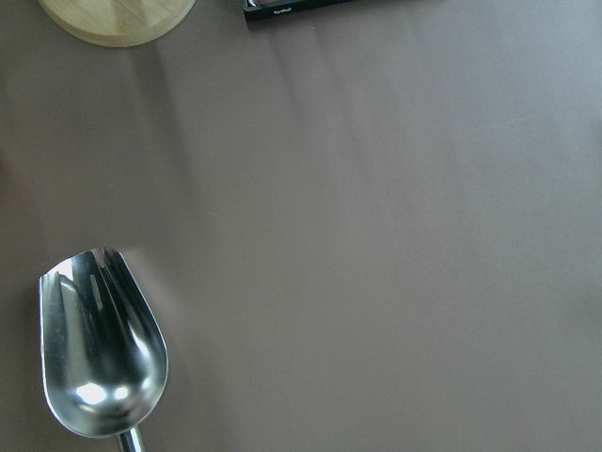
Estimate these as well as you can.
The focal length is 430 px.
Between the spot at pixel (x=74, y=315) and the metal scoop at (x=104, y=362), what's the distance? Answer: Approximately 1.8 inches.
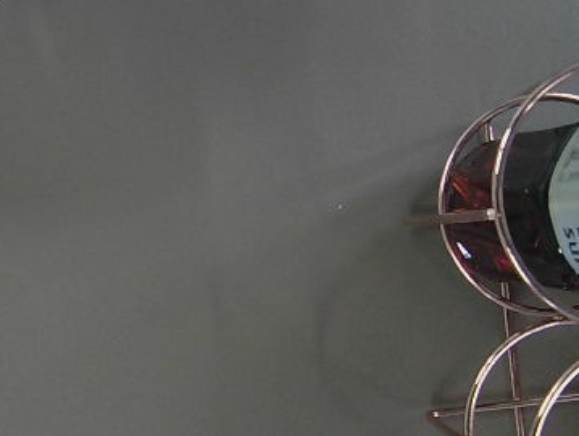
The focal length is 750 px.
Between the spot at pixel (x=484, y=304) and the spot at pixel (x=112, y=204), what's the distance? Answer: Approximately 6.9 inches.
